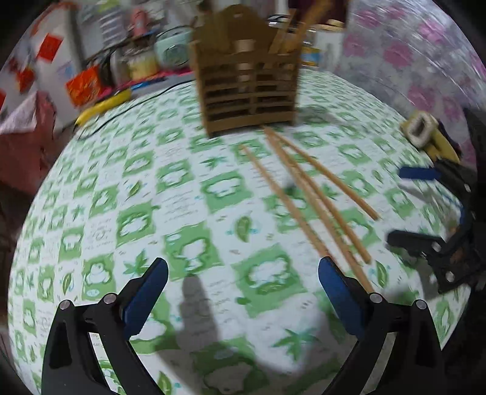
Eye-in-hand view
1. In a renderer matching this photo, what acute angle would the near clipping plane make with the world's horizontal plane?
approximately 41°
